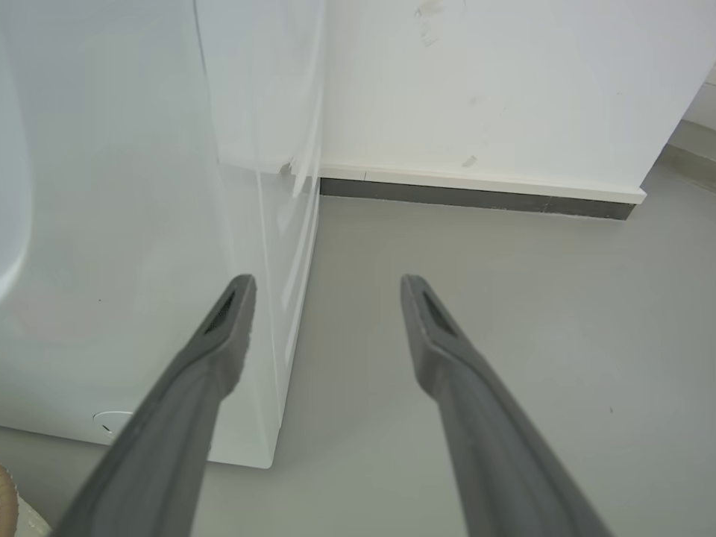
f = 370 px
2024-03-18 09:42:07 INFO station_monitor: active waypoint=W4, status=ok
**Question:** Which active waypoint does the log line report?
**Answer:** W4

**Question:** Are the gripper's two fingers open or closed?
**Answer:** The gripper is open.

**Question:** Calculate the distance from the washing machine near (107, 224) to the point at (151, 80).
**Answer:** about 8.0 cm

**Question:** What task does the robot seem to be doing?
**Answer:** It isn't clear, but the gripper is beside a white appliance with nothing held between its fingers.

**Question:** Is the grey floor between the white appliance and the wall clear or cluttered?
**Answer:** The floor there is clear.

